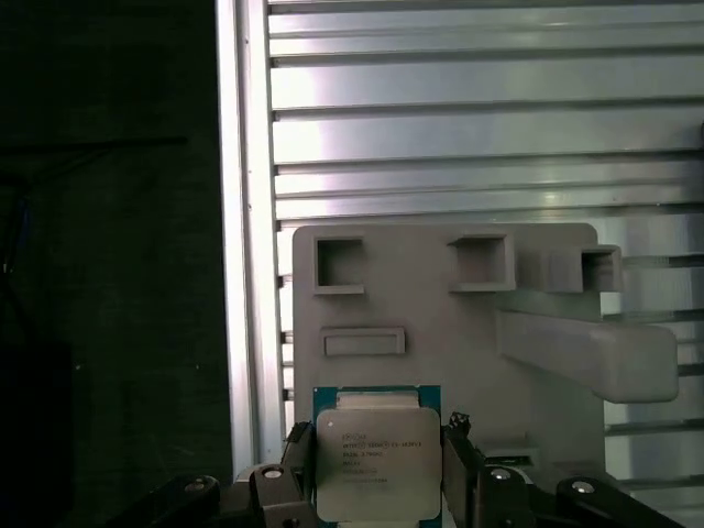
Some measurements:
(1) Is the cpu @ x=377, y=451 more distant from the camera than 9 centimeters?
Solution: Yep
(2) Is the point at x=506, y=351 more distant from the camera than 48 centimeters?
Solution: Nope
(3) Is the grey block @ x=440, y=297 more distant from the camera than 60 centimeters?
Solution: Nope
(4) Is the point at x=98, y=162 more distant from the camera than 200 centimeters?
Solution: Nope
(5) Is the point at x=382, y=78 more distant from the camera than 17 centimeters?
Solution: Yep
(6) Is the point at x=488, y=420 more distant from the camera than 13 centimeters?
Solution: Yep
